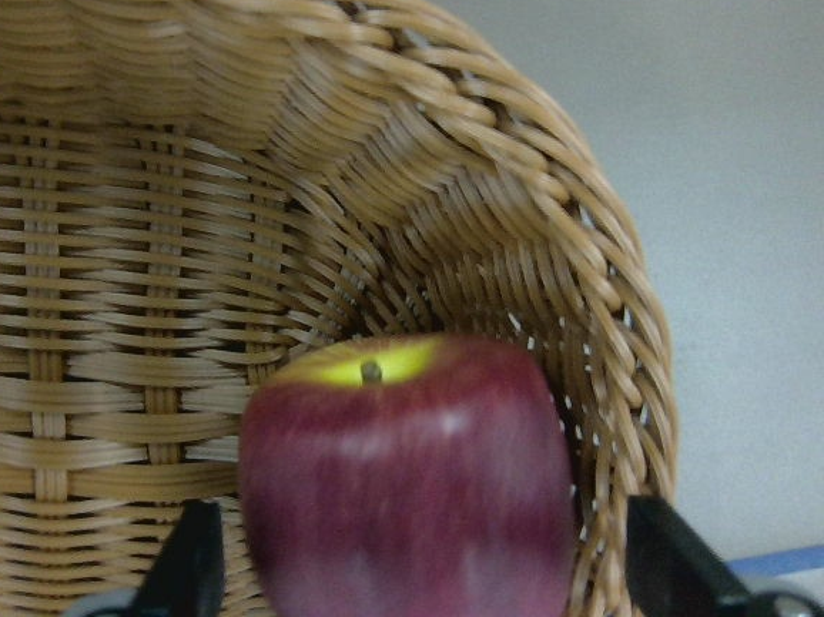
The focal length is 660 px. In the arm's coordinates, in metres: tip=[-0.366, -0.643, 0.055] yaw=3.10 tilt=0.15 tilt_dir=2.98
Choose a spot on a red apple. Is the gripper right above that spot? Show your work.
Red apple: pixel (407, 463)
Spot straight below the gripper: (420, 515)
Offset right in the picture ≈ -0.007 m
Offset up in the picture ≈ 0.023 m
Picture right, in the arm's axes = (cos(yaw), sin(yaw)) = (cos(3.10), sin(3.10)) = (-0.999, 0.042)
Picture up, in the arm's axes = (-sin(yaw), cos(yaw)) = (-0.042, -0.999)
Move = offset right * picture right + offset up * picture up = -0.007 * (-0.999, 0.042) + 0.023 * (-0.042, -0.999) = (0.006, -0.023) m
Goal = tip + move = (-0.366, -0.643) + (0.006, -0.023) = (-0.360, -0.666) m
Length of the move = sqrt(0.006^2 + (-0.023)^2) = 0.024 m
Lined up (within 0.02 m)? 0.024 >= 0.02, so no
